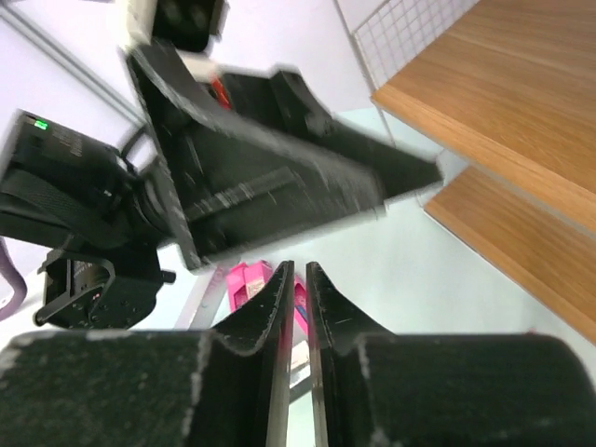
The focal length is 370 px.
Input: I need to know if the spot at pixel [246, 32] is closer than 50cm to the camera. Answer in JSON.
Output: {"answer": false}
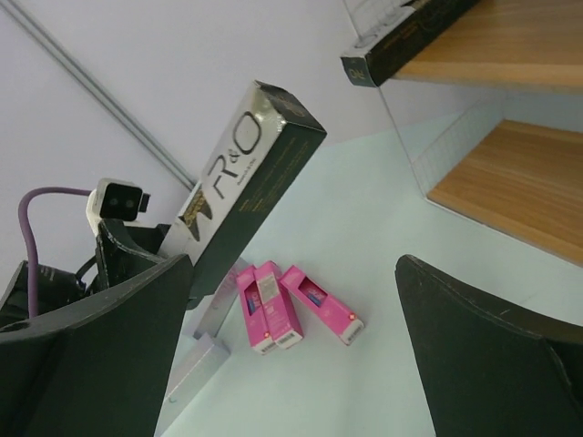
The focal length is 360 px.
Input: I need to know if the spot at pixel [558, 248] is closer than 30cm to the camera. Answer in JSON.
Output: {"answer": false}
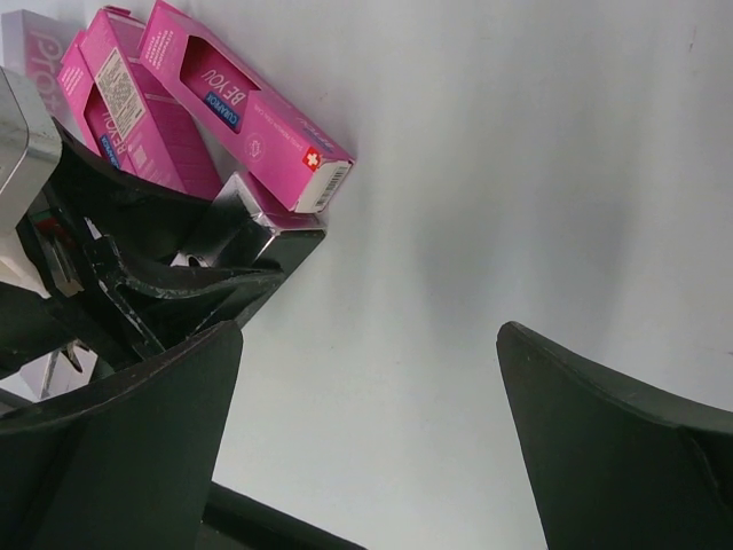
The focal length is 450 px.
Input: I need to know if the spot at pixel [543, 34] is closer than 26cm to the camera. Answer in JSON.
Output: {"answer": true}
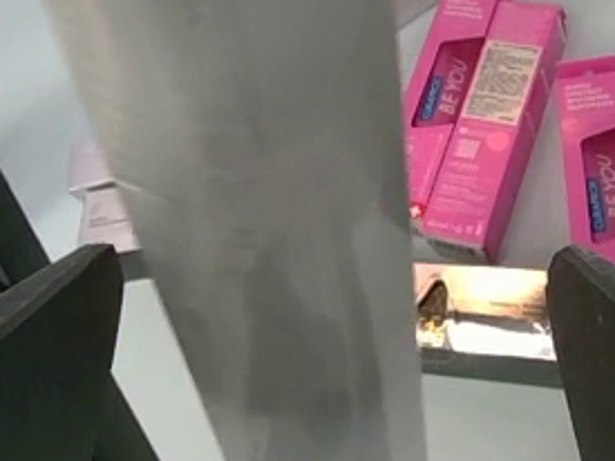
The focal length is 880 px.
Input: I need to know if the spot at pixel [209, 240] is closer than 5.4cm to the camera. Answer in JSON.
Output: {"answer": false}
